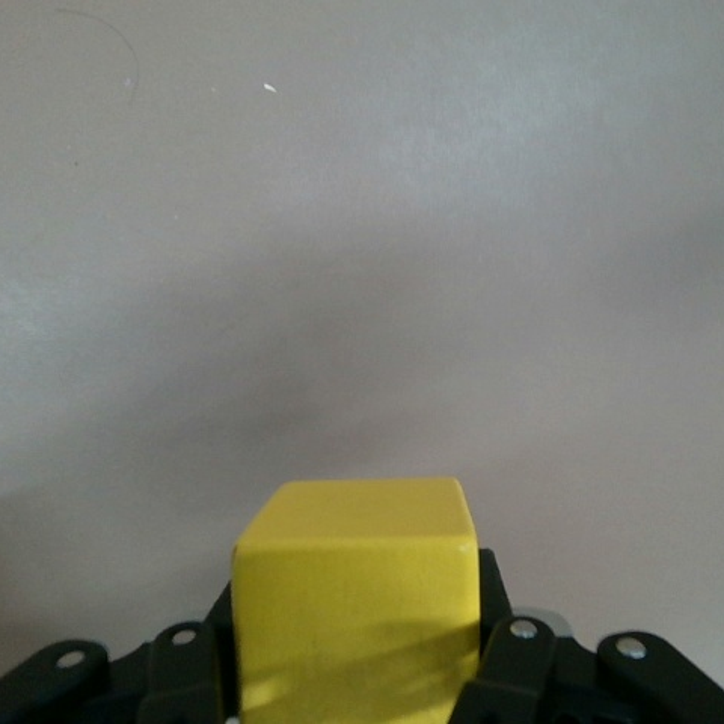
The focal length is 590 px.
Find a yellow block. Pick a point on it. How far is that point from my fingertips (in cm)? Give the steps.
Where the fingertips would meet: pixel (369, 576), depth ≈ 16.4 cm
Yellow block: pixel (355, 572), depth ≈ 11.1 cm
Ahead = object depth − fingertip depth = 11.1 − 16.4 = -5.3 cm
Right of the fingertips ≈ 0.1 cm
Down from the fingertips ≈ -2.0 cm
Straight-line distance = √(ahead² + right² + down²) = √((-5.3)² + 0.1² + (-2.0)²) = 5.7 cm
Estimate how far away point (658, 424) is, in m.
0.375
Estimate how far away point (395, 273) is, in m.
0.347
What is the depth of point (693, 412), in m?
0.373
